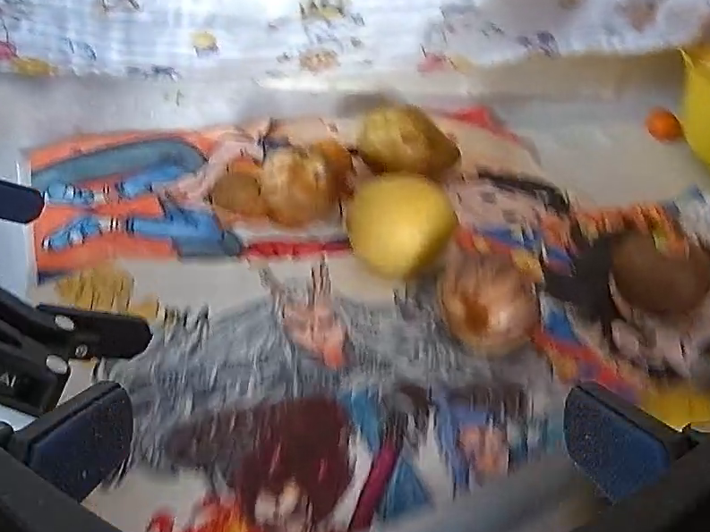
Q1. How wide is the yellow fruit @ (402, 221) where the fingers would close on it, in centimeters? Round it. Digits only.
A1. 6

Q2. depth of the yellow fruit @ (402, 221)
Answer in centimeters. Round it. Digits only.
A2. 36

